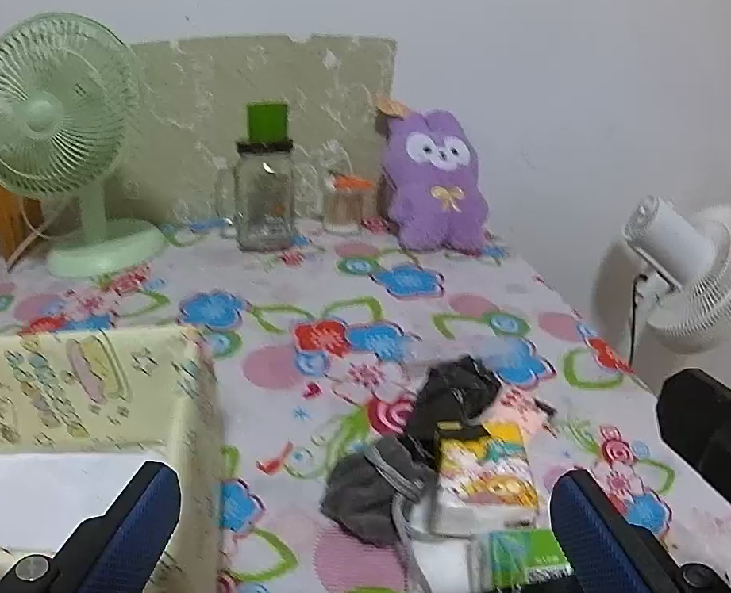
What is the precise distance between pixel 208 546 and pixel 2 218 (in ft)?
2.28

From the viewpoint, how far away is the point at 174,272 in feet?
1.84

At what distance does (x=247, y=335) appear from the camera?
0.44 m

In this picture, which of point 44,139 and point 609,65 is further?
point 609,65

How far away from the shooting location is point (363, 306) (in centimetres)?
50.1

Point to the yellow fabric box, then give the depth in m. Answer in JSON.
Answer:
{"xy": [39, 453], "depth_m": 0.264}

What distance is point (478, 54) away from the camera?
0.69m

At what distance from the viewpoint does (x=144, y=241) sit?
23.83 inches

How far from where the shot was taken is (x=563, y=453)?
317mm

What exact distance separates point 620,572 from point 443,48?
74.8cm

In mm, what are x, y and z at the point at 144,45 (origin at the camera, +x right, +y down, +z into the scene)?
(-320, -374, 595)

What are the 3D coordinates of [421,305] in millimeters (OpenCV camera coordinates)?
(58, 9, 507)

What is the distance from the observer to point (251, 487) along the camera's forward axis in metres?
0.28

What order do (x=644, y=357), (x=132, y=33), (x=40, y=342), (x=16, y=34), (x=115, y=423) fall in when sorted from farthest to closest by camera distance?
(x=644, y=357), (x=132, y=33), (x=16, y=34), (x=115, y=423), (x=40, y=342)

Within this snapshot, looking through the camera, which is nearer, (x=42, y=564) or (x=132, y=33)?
(x=42, y=564)

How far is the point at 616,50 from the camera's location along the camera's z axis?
0.70 meters

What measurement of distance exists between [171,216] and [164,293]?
10.14 inches

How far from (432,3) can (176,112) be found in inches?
16.36
